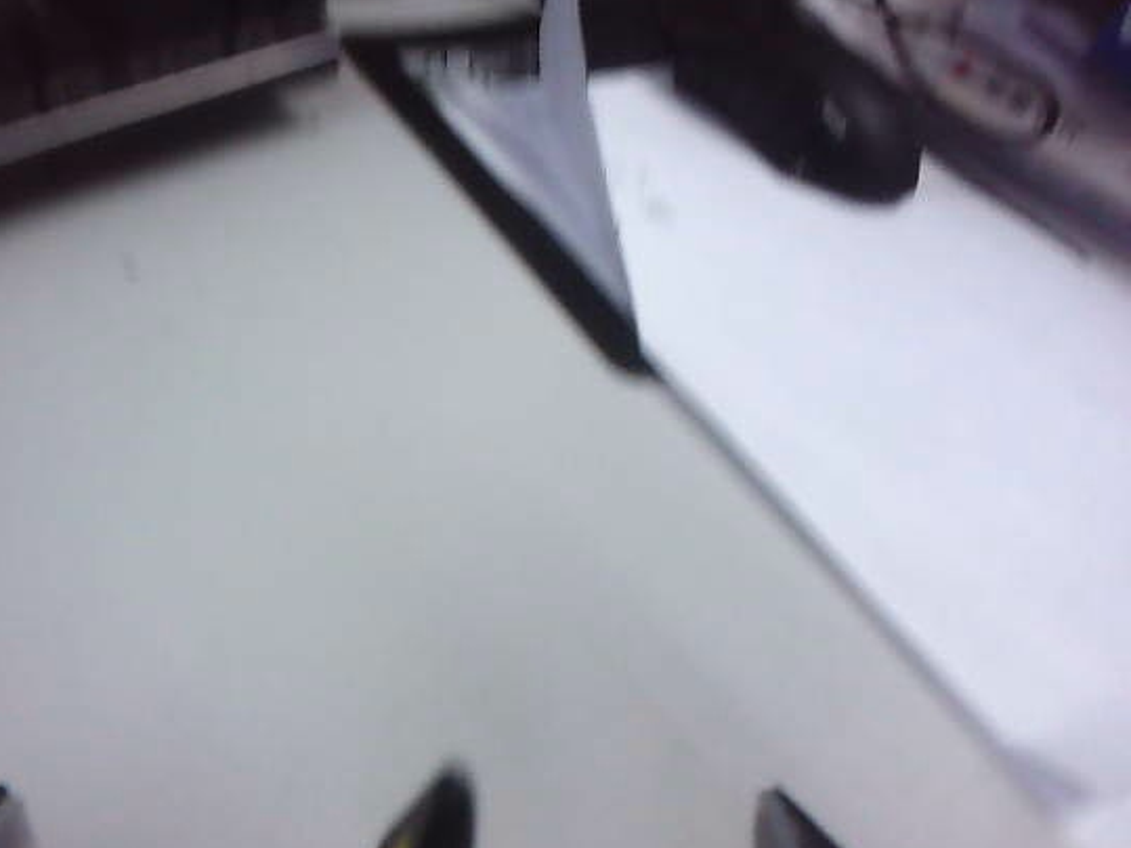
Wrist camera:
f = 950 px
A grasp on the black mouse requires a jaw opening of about 0.051m.
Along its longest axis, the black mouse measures 0.111m.
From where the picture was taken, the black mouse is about 0.363m away.
